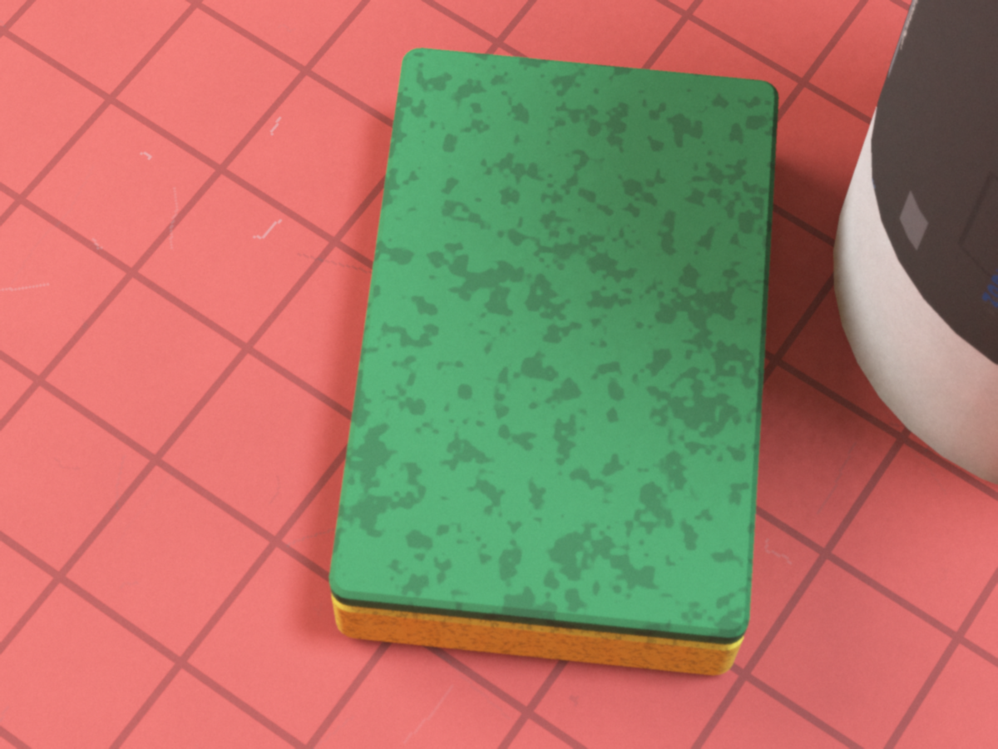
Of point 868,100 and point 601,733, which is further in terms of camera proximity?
point 868,100

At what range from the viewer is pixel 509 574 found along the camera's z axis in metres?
0.343

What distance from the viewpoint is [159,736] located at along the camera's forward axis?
1.170 feet

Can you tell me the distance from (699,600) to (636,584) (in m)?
0.010

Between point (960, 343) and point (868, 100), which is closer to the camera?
point (960, 343)

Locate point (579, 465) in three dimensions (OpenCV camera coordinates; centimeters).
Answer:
(1.3, 1.5, 35.1)

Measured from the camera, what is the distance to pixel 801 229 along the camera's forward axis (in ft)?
1.304

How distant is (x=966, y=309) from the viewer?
1.105ft

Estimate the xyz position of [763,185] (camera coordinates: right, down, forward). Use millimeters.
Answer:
(46, -33, 373)

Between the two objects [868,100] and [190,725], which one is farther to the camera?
[868,100]

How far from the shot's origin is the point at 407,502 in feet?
1.142

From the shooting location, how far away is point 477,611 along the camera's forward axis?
0.342 meters

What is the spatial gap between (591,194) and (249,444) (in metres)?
0.075

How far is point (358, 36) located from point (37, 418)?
0.097 m

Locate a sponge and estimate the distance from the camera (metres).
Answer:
[562,364], 0.359 metres

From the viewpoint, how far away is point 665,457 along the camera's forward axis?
352 mm

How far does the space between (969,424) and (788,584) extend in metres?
0.041

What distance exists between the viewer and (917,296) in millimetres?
349
